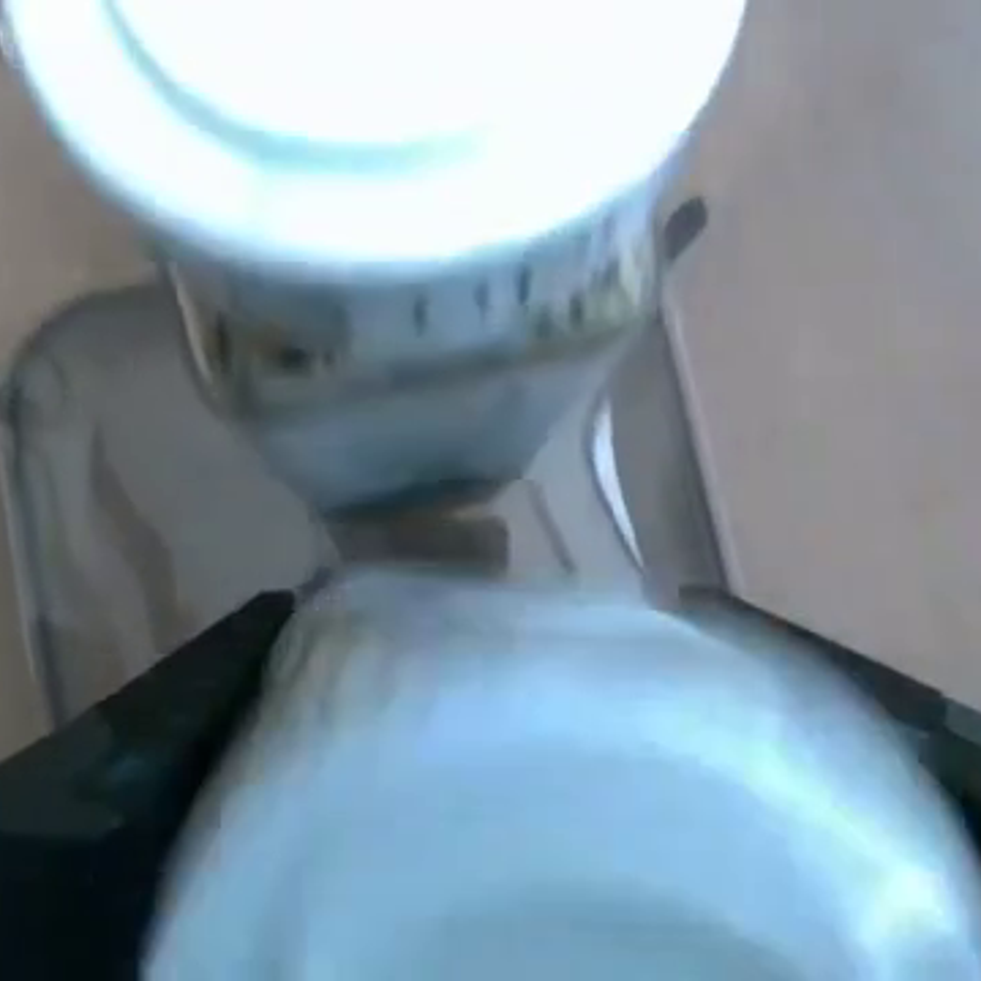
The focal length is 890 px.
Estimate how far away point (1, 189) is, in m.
0.17
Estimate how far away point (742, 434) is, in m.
0.16
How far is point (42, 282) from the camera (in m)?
0.16
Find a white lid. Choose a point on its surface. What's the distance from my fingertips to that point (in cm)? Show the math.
Where the fingertips would meet: at (475, 639), depth ≈ 10.9 cm
White lid: at (350, 137), depth ≈ 4.8 cm
Ahead = object depth - fingertip depth = 4.8 - 10.9 = -6.1 cm
Right of the fingertips ≈ -1.3 cm
Down from the fingertips ≈ -3.8 cm
Total distance = √(ahead² + right² + down²) = √((-6.1)² + (-1.3)² + (-3.8)²) = 7.3 cm
